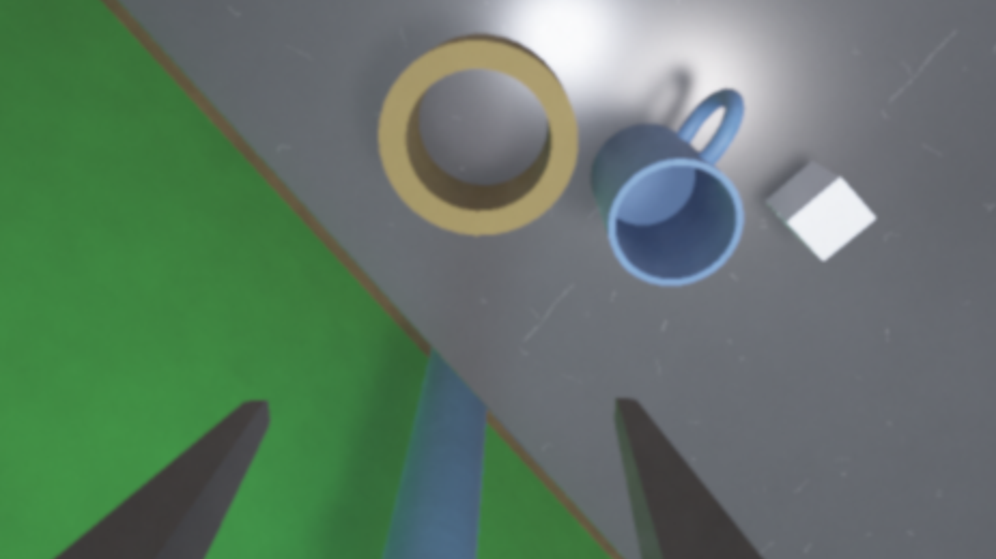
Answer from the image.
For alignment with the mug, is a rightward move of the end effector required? yes
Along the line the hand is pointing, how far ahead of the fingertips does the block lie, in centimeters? 23.0cm
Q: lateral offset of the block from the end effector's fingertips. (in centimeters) right: 18.7cm
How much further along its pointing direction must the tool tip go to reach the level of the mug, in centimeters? 26.2cm
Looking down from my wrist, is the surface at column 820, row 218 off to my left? no
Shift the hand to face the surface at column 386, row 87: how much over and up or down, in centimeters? left: 6.0cm and up: 2.2cm
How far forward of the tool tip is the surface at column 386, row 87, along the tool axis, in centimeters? 26.7cm
